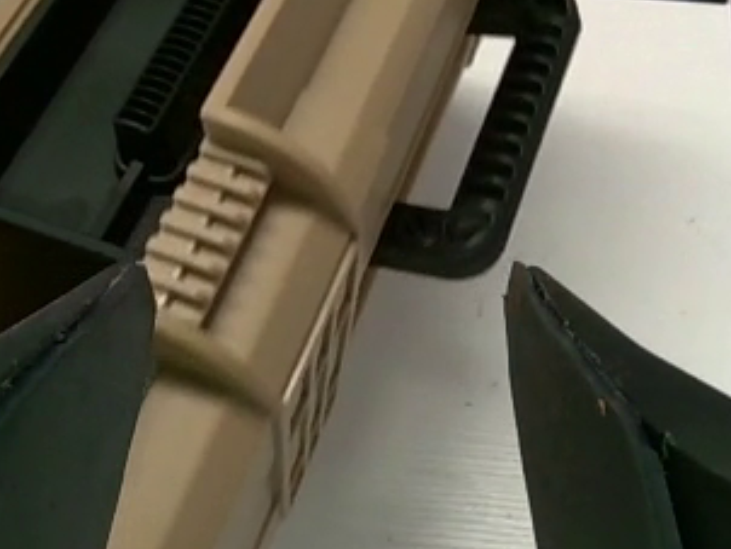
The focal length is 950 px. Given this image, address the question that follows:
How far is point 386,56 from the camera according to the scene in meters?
0.288

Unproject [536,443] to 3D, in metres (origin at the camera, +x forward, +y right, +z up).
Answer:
(0.133, 0.023, -0.023)

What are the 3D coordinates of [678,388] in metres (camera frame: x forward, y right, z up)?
(0.097, 0.032, -0.011)

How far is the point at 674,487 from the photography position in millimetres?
76

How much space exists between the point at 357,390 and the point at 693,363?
0.746 feet

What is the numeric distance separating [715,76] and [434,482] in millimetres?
394

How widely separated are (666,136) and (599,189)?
0.244 ft

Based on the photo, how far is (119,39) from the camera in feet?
1.879

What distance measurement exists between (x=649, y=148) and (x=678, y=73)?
78 millimetres

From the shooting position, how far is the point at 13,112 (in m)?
0.541

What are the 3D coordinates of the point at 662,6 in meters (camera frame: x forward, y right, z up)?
(0.772, 0.248, 0.224)

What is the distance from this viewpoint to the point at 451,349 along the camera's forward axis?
2.134 feet

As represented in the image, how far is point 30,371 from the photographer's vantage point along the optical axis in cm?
10.0

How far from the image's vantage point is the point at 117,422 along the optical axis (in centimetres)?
13.4

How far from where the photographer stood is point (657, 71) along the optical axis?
745 mm

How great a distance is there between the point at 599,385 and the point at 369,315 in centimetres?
56.5

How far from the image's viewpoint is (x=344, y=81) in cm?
28.4
